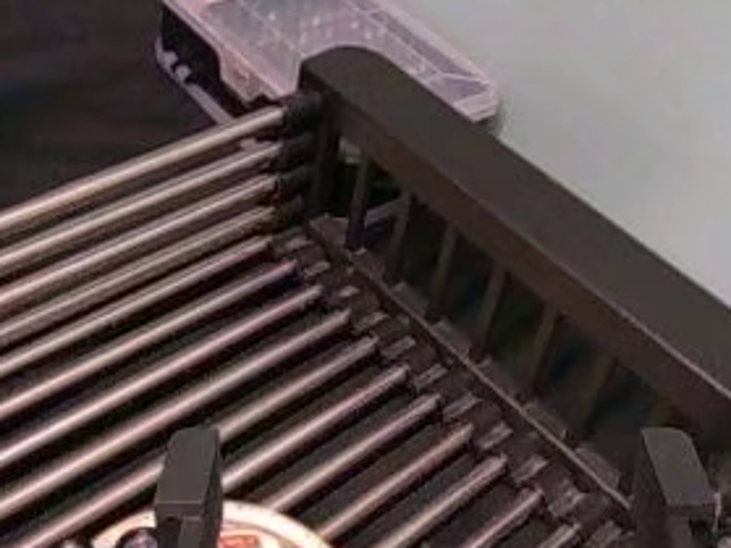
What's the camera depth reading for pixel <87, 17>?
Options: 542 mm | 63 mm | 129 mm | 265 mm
542 mm
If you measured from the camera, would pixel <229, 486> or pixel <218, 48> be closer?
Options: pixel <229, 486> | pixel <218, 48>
pixel <229, 486>
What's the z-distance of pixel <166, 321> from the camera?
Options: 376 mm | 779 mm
376 mm
